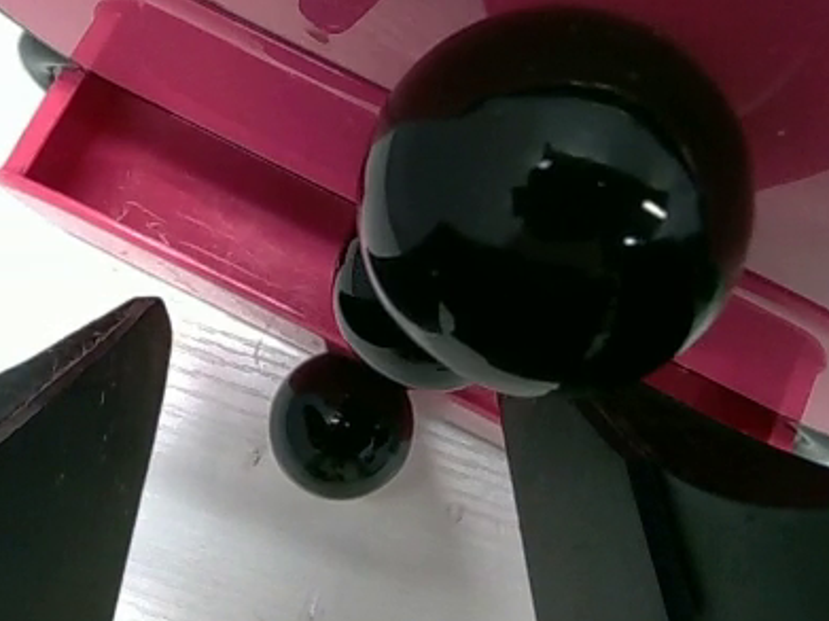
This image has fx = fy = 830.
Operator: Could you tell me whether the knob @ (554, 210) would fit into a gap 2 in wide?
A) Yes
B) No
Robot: A) Yes
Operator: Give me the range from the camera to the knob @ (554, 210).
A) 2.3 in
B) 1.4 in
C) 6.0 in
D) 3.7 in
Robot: A) 2.3 in
